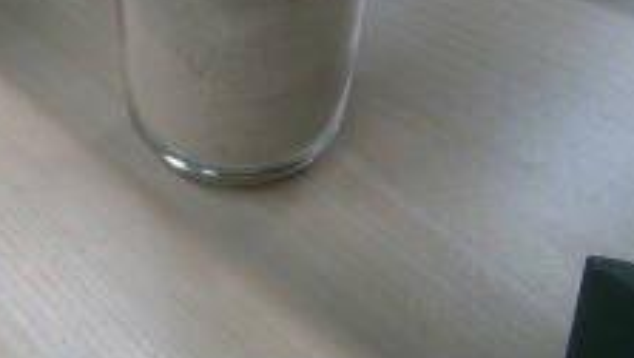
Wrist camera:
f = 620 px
From this vantage point, how far off is pixel (243, 279)? -> Estimated at 15.2 cm.
Given pixel (371, 200) and the taller pale-powder jar at (243, 29), return the one farther from the camera. Not visible? Then just say skip. -> Farther: pixel (371, 200)
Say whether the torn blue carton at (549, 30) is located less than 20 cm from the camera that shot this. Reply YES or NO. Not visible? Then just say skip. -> skip
